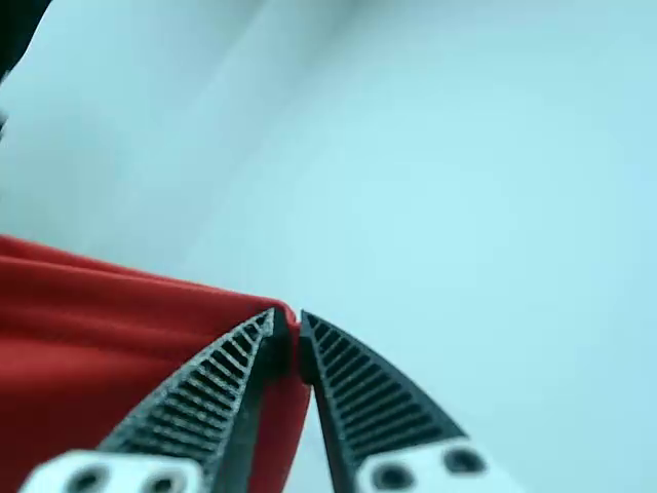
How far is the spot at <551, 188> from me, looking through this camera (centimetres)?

61.0 centimetres.

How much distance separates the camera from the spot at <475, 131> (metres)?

I'd estimate 0.708 metres.

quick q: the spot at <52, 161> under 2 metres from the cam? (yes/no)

Yes

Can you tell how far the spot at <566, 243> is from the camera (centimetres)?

The depth is 57.3 centimetres.

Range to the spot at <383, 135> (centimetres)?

I'd estimate 80.9 centimetres.

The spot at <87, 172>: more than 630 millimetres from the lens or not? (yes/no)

Yes

